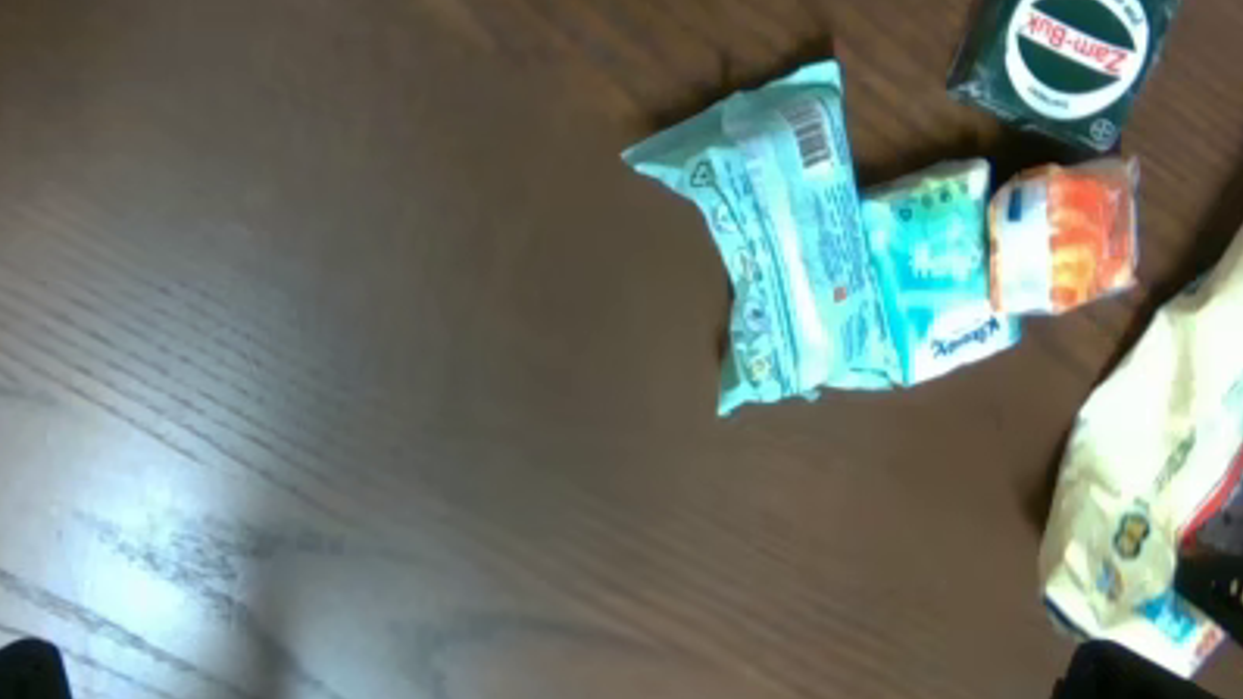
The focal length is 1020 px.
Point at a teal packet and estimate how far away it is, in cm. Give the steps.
Location: (757, 157)
Edges: (729, 98), (785, 399)
Span in the image = sqrt((785 - 729)^2 + (399 - 98)^2) = 306 px
Physical span ≈ 11.1 cm
Distance from the camera = focal length * physical span / span in the image = 1020 * 11.1 / 306 = 37.0 cm
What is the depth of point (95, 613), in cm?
37.4
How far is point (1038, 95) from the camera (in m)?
0.372
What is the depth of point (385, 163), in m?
0.360
